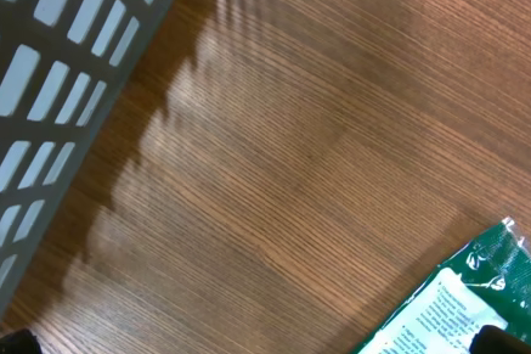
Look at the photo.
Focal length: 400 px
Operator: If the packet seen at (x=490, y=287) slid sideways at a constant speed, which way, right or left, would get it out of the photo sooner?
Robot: Right
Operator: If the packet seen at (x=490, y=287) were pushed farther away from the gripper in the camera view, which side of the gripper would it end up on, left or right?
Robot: Right
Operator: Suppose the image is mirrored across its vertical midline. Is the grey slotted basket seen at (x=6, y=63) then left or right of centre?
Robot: Right
